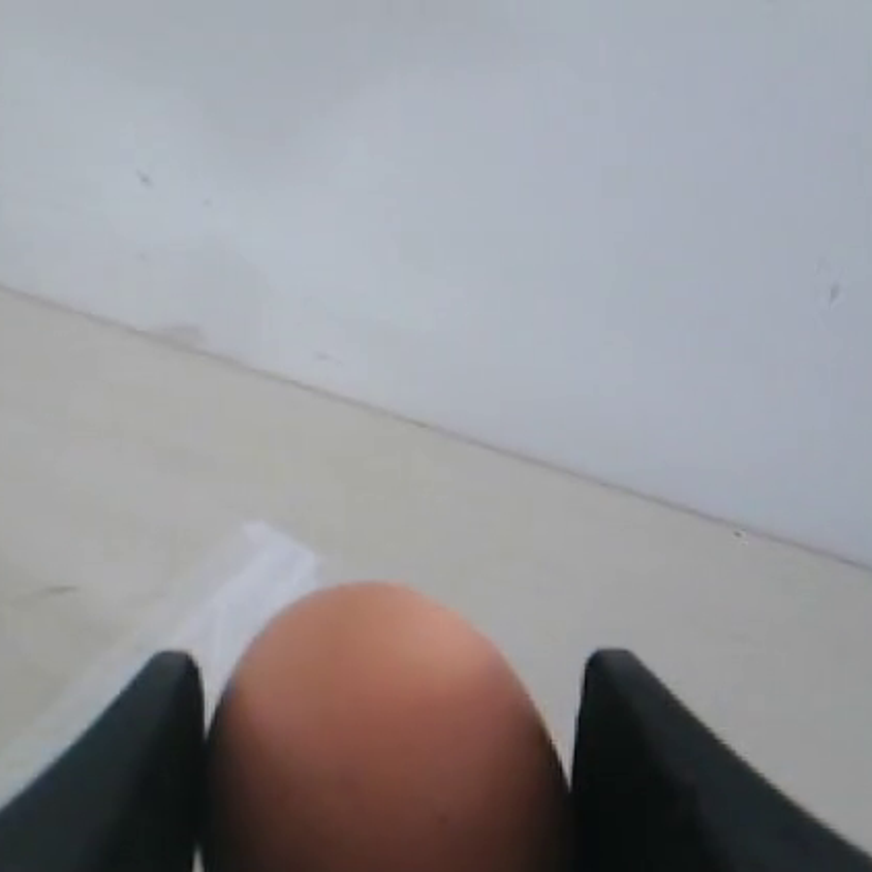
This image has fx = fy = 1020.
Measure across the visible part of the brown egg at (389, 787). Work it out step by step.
Real size: about 3.7 cm
Endpoints: (211, 787), (565, 787)
Size in the image = 565 - 211 = 354 px
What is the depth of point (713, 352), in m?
0.344
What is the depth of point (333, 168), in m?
0.333
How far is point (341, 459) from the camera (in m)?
0.370
